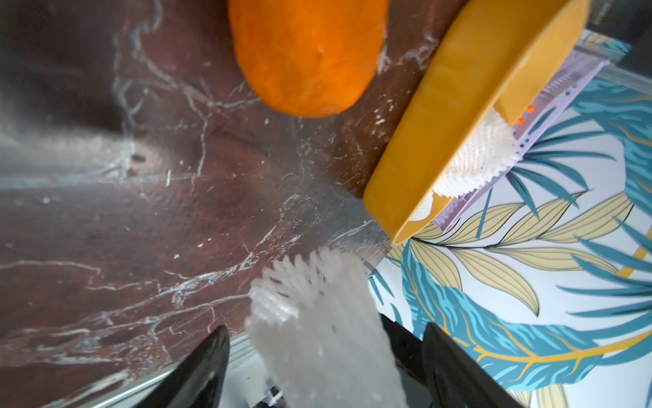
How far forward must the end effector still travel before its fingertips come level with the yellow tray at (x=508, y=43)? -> 12.0 cm
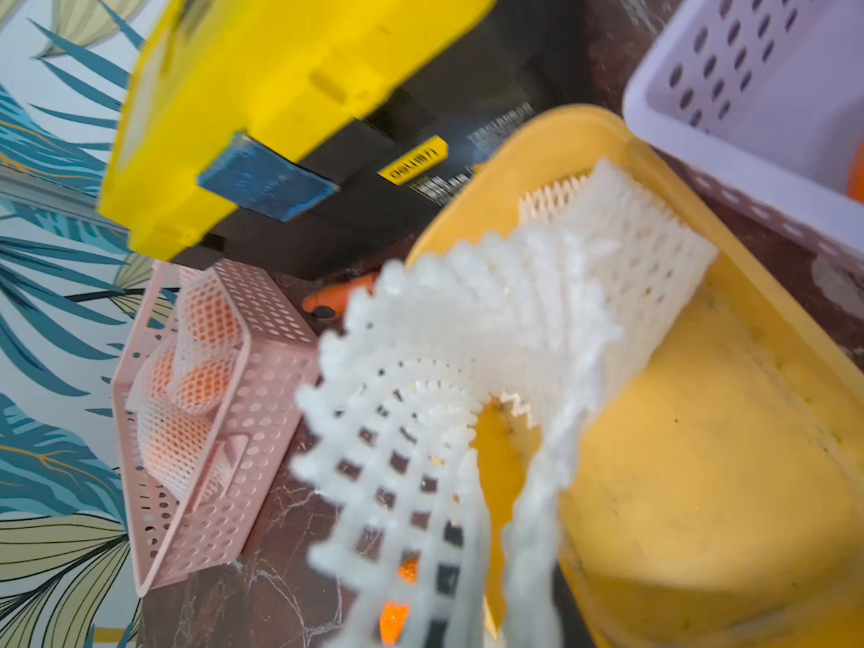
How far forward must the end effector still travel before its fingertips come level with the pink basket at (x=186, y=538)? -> 18.2 cm
